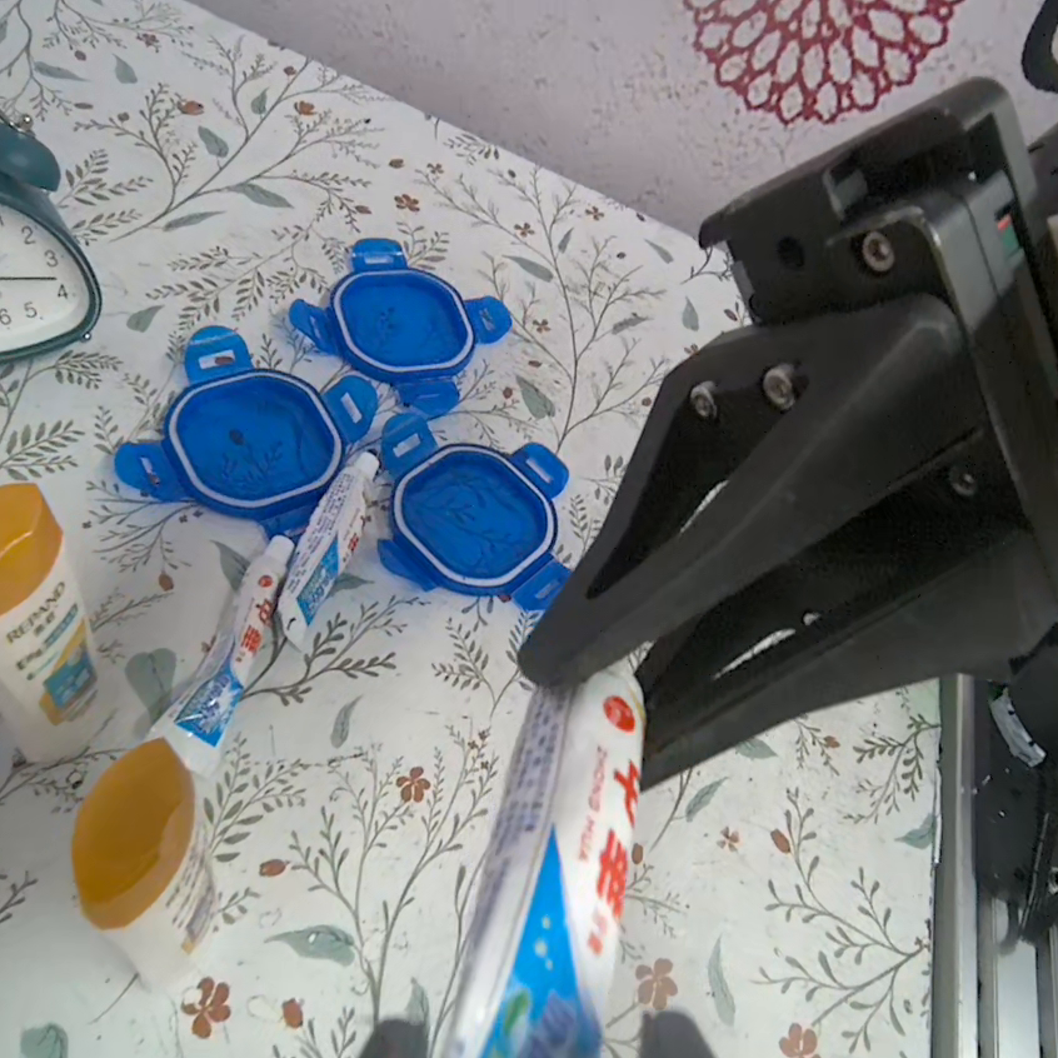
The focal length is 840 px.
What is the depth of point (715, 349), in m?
0.147
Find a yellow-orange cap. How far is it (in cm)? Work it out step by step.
Position in the image: (135, 817)
Opposite edges: (85, 799), (179, 870)
Apparent size = sqrt((179 - 85)^2 + (870 - 799)^2) = 118 px
Actual size: about 2.8 cm
Depth = focal length * actual size / apparent size = 840 * 2.8 / 118 = 19.9 cm
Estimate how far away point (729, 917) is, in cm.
35.1
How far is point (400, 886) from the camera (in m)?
0.326
